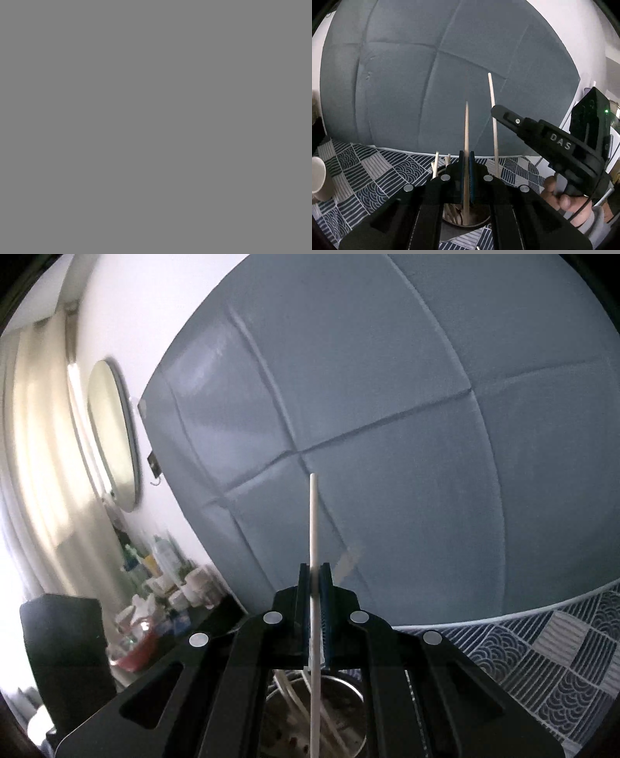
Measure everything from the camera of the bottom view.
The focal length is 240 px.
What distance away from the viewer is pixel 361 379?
8.31 inches

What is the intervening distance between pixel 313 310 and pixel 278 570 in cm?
40.5

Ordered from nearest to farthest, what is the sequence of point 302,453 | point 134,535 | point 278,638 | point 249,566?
point 278,638
point 302,453
point 249,566
point 134,535

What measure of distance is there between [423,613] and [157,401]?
25.21 inches

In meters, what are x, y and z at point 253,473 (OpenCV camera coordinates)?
(-0.081, -0.057, 0.343)

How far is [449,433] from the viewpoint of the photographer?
192mm

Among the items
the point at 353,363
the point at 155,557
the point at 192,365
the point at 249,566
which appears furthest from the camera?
the point at 155,557

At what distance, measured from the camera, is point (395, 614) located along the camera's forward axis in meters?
0.340

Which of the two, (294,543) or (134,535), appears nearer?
(294,543)

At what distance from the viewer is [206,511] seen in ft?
1.515

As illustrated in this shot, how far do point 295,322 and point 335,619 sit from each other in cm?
28.7

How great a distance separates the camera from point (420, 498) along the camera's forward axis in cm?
23.7

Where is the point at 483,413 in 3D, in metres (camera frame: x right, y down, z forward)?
(0.164, -0.092, 0.165)

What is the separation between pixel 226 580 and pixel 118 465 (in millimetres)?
550

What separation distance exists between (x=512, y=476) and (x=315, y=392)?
230mm

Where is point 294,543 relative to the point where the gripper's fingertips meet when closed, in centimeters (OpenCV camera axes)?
(-2.3, 1.3, 23.9)

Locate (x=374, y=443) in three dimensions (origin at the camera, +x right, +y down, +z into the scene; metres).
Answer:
(0.068, -0.072, 0.236)

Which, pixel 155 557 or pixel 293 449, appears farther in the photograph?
pixel 155 557

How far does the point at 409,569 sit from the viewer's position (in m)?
0.287

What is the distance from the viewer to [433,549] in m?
0.256

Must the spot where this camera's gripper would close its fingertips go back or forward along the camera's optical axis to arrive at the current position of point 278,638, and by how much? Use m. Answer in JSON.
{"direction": "back", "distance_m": 0.054}

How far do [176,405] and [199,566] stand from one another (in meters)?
0.434

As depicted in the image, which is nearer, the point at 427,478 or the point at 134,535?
the point at 427,478

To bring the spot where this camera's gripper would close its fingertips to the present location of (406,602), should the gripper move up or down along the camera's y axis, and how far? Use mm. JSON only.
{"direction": "down", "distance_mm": 97}

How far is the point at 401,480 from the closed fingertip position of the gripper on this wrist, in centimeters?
16.3

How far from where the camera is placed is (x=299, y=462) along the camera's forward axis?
0.960ft

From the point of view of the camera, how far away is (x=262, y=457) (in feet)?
1.051
